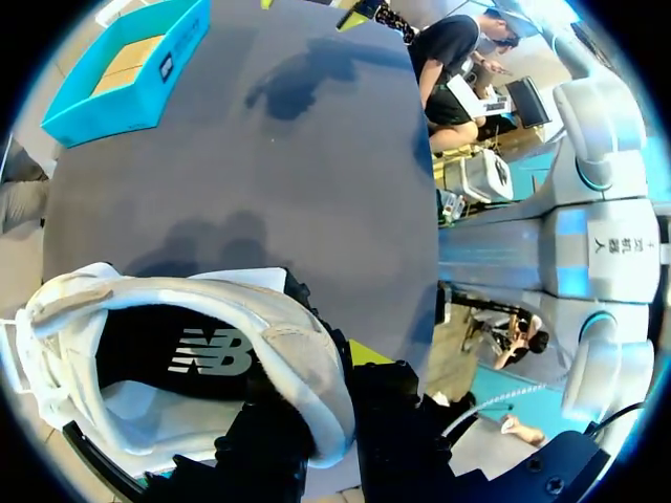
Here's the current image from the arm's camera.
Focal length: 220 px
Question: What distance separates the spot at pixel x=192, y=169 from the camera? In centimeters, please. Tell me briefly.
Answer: The z-distance from the camera to the spot at pixel x=192, y=169 is 30.2 centimeters.

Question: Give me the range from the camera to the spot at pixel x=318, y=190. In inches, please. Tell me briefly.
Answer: The range from the camera to the spot at pixel x=318, y=190 is 15.4 inches.

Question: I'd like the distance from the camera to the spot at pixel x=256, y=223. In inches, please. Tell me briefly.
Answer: The camera sees the spot at pixel x=256, y=223 at a depth of 13.8 inches.

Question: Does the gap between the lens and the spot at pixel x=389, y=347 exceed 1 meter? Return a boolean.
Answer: false

